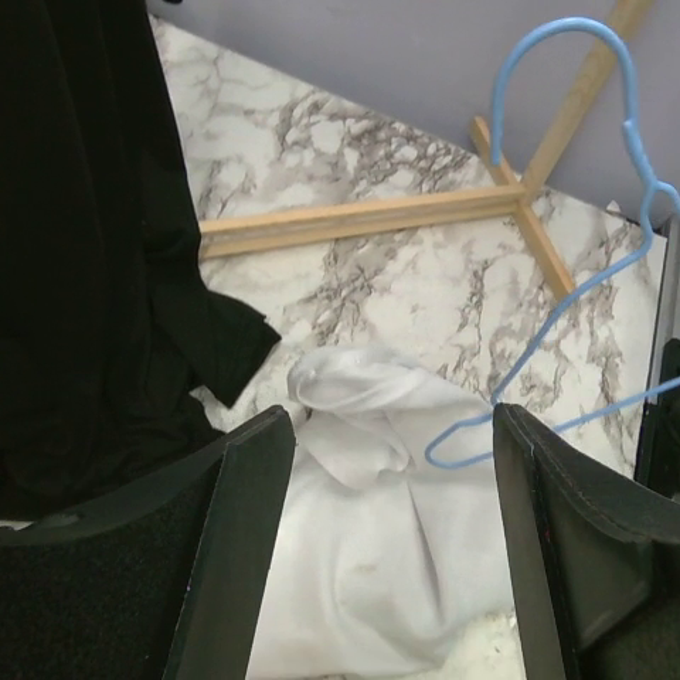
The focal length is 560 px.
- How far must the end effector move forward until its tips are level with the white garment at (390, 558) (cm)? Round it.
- 7 centimetres
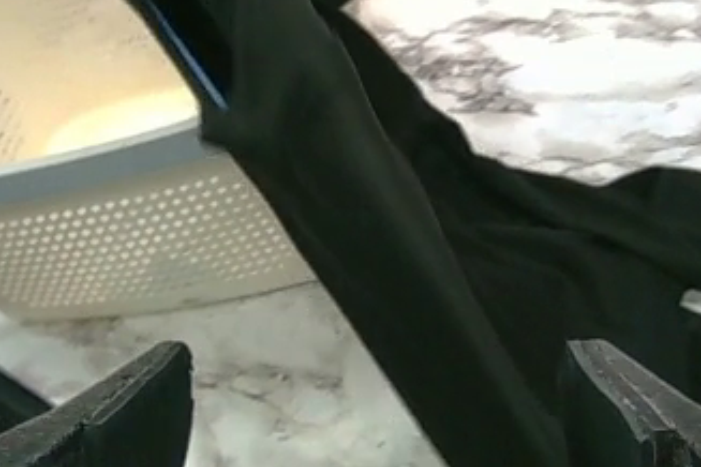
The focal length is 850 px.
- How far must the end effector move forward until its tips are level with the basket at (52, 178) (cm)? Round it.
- 27 centimetres
